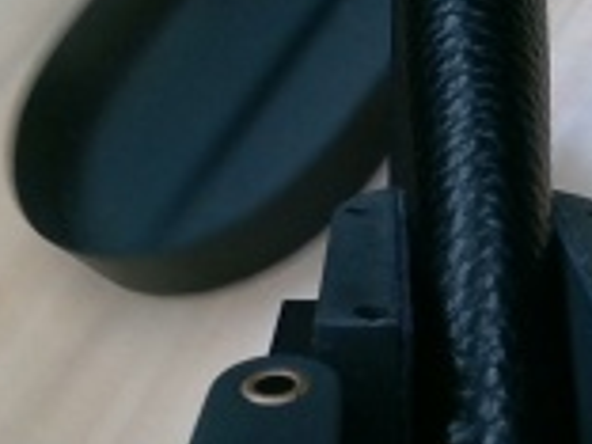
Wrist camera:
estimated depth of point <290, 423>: 6.8 centimeters.
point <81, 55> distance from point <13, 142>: 5.1 centimeters.
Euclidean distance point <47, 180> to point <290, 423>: 27.8 centimeters.
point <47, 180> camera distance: 32.8 centimeters.
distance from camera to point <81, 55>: 35.1 centimeters.
